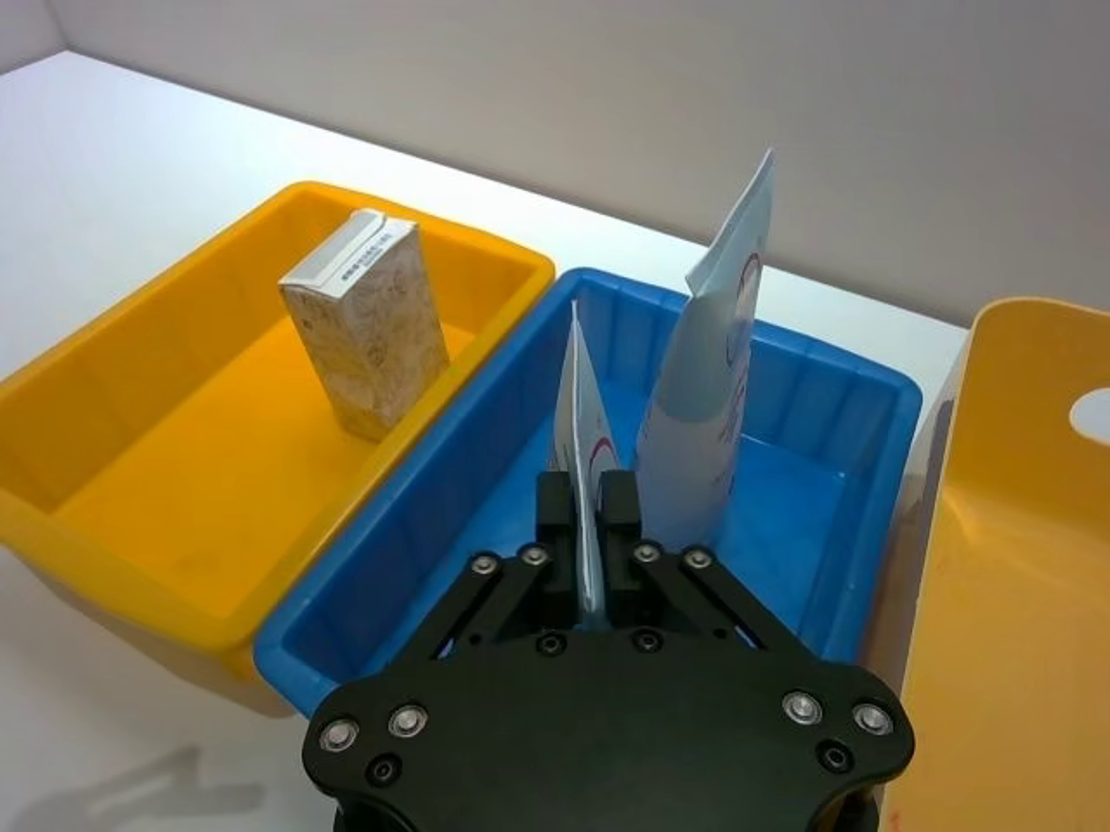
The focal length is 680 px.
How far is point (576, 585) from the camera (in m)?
0.155
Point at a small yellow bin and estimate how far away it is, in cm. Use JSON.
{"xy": [179, 463], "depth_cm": 34.4}
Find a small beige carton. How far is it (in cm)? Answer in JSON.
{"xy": [356, 295], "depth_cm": 28.1}
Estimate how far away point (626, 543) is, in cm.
16.0
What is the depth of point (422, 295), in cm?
32.8
